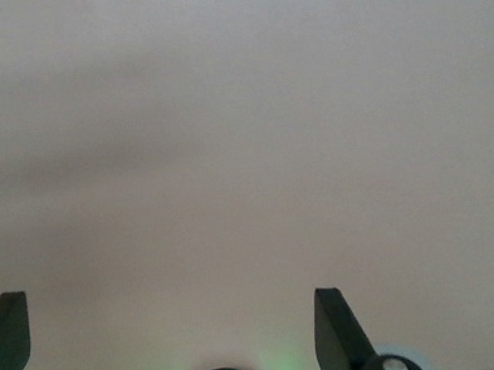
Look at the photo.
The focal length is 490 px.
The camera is 638mm above the work surface.
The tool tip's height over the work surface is 495mm.
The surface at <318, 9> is 0mm above the work surface.
